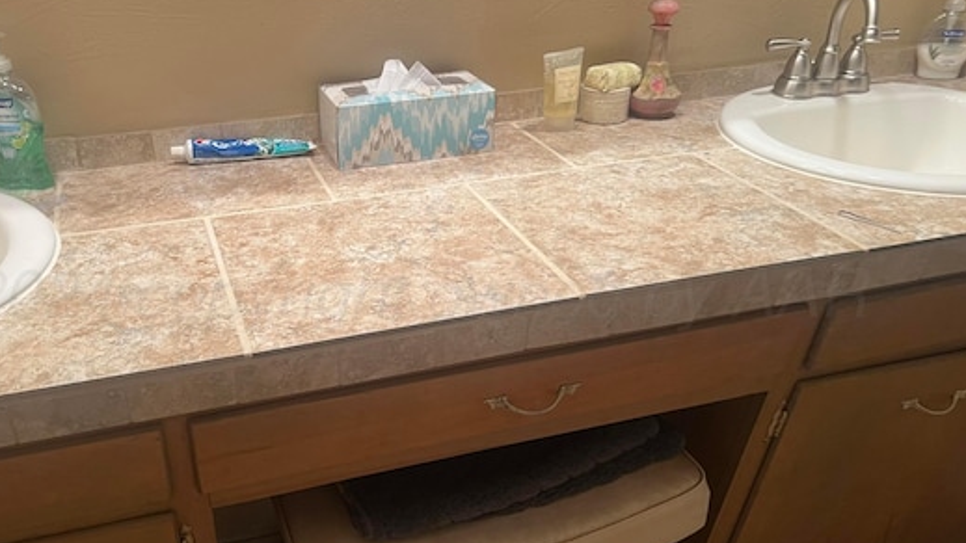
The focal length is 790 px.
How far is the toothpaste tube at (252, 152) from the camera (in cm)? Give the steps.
Edges: (169, 152), (316, 149)
True span ≈ 20.0 cm
Span in pixels = √((316 − 169)² + (152 − 149)²) = 147 px
Distance = focal length × true span ÷ span in pixels = 790 × 20.0 ÷ 147 = 107.5 cm
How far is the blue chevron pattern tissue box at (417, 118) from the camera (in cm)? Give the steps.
Edges: (318, 127), (496, 111)
True span ≈ 23.8 cm
Span in pixels = √((496 − 318)² + (127 − 111)²) = 179 px
Distance = focal length × true span ÷ span in pixels = 790 × 23.8 ÷ 179 = 105.0 cm
